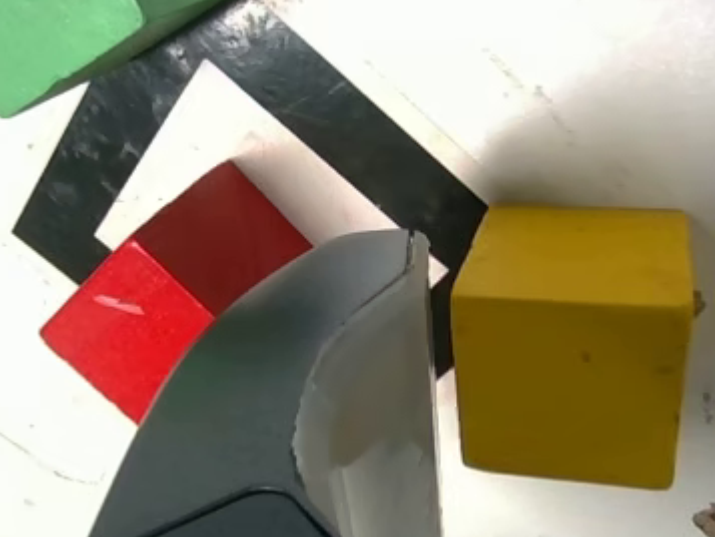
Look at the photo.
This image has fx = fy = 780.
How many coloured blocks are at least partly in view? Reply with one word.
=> Three
Need depth of the spot at pixel <683, 19> from the camera. Use centimetres. Reply in plain English.
=> The camera is separated from the spot at pixel <683, 19> by 13.7 cm.
Straight-line distance, the spot at pixel <477, 247> to the yellow cube at <571, 345> in centimetres? Reply in plain English.
=> distance from the spot at pixel <477, 247> to the yellow cube at <571, 345> is roughly 2.8 cm
Which is nearest the camera out of the red cube at <169, 311> and the spot at pixel <601, 289>? Reply in plain English.
=> Of the red cube at <169, 311> and the spot at pixel <601, 289>, nearest the camera position is the spot at pixel <601, 289>.
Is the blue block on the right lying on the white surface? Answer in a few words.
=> Yes, but it's yellow, not blue.
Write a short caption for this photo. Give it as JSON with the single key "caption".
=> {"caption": "A grey gripper reaching over coloured blocks on a white surface with black markings"}
